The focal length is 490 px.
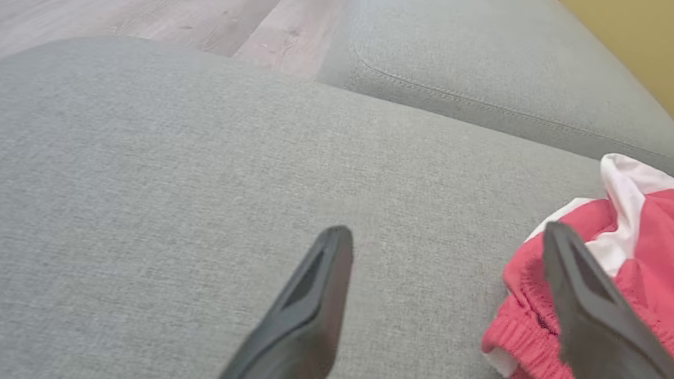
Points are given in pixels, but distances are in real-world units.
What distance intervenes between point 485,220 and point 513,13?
0.71m

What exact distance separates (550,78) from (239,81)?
44.2 centimetres

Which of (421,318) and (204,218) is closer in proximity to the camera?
(421,318)

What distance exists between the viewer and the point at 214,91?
0.39 m

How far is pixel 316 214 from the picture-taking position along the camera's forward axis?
27.8cm

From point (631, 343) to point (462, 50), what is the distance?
25.06 inches

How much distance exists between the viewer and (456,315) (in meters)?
0.23

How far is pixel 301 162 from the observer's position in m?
0.32

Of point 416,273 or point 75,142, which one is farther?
point 75,142

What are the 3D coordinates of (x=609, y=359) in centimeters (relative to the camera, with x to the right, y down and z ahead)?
(4.2, 2.7, 6.8)

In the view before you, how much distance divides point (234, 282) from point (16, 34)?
47.27 inches

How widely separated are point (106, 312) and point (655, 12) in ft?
3.59

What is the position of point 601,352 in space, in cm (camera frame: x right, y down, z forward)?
(4.1, 2.6, 7.0)

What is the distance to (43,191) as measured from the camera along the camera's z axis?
0.27 meters

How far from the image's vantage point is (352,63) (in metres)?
0.62

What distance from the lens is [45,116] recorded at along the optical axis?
1.072 feet

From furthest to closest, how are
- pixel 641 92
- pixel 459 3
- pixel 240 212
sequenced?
pixel 459 3 > pixel 641 92 > pixel 240 212

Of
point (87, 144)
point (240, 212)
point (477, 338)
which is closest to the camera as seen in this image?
point (477, 338)

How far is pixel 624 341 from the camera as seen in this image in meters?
0.07

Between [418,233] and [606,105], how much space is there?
50.2cm

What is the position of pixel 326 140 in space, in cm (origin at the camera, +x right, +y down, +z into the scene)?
(-0.6, -3.4, 35.1)

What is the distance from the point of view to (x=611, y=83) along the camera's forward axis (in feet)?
2.27

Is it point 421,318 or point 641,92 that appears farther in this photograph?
point 641,92
